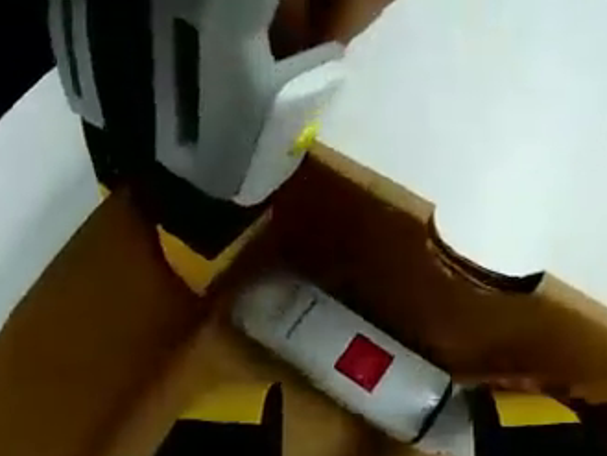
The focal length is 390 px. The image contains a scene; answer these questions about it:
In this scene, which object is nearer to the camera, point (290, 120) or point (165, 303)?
point (290, 120)

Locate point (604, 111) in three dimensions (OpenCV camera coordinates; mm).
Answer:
(232, -91, 227)

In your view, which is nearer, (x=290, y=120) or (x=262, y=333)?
(x=290, y=120)

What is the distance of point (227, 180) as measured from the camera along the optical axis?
7.1cm

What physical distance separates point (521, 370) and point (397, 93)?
0.595 ft

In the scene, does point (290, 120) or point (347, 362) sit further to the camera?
point (347, 362)

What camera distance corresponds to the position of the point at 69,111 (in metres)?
0.228

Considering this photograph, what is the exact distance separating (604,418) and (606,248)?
12.8cm

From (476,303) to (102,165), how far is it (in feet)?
0.353

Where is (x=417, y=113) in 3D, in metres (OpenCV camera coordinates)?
(0.067, -0.069, 0.218)

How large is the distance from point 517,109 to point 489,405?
0.206 meters

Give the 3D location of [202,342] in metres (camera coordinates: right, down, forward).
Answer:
(-0.044, 0.048, 0.158)

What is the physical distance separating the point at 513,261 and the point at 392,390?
3.91 inches

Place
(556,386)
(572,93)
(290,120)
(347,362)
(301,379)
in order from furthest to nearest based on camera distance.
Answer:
(572,93)
(301,379)
(347,362)
(556,386)
(290,120)

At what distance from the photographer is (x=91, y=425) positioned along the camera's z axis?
120 millimetres

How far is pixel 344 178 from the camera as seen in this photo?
0.087 meters

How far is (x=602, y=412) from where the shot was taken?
85 millimetres

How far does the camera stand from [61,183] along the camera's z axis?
19.9 centimetres

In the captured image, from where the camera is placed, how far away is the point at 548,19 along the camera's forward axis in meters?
0.290

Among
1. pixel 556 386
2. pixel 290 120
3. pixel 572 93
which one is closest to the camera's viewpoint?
pixel 290 120

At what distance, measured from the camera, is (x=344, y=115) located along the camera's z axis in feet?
0.713

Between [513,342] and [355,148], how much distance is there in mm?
139

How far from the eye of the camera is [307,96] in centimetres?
6.0
